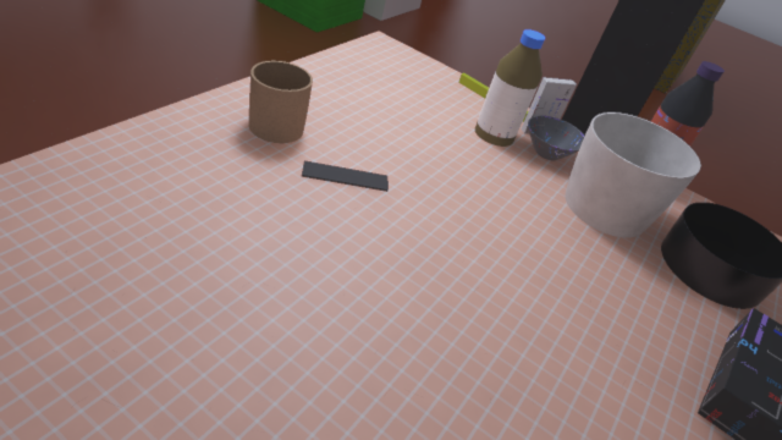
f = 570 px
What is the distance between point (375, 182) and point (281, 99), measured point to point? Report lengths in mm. about 150 mm
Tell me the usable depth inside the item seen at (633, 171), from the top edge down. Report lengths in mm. about 104 mm
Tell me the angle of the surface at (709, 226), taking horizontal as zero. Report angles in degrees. about 88 degrees
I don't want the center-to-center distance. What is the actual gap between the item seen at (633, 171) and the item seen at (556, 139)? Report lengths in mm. about 21 mm
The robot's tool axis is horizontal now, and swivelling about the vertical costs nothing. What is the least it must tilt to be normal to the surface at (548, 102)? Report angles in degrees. about 0 degrees
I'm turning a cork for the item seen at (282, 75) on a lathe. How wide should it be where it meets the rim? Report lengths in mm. about 70 mm
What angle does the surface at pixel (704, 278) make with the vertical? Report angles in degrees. about 2 degrees
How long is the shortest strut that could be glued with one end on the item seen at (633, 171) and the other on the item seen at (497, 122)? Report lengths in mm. about 97 mm
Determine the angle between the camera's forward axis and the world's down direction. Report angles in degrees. about 51 degrees
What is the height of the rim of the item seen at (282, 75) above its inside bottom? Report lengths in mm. about 73 mm
